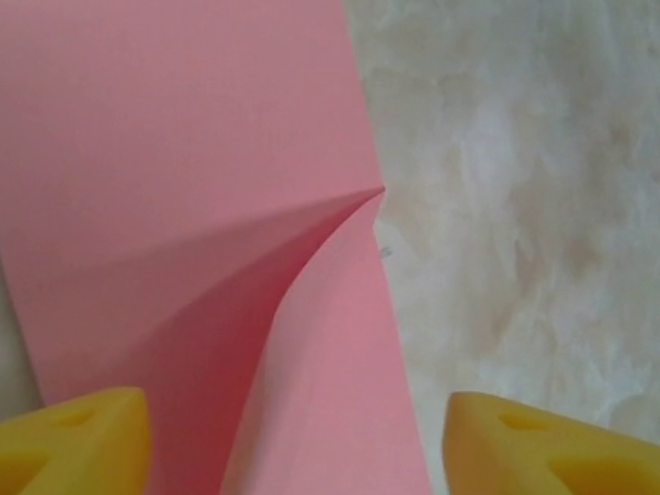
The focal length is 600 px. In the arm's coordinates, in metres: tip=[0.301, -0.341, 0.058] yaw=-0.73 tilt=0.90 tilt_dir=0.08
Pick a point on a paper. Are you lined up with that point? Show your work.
Paper: at (318, 408)
Where the gripper would land if lowered vertically: (164, 385)
Error right in the picture: about 0.043 m
Error up in the picture: about -0.009 m
Picture right, in the arm's axes = (cos(yaw), sin(yaw)) = (cos(-0.73), sin(-0.73)) = (0.745, -0.667)
Picture up, in the arm's axes = (-sin(yaw), cos(yaw)) = (0.667, 0.745)
Move = error right * picture right + error up * picture up = 0.043 * (0.745, -0.667) + (-0.009) * (0.667, 0.745) = (0.026, -0.035) m
Target = tip + move = (0.301, -0.341) + (0.026, -0.035) = (0.327, -0.376) m
Distance to move = sqrt(0.026^2 + (-0.035)^2) = 0.044 m
Lined up (within 0.02 m)? 0.044 >= 0.02, so no
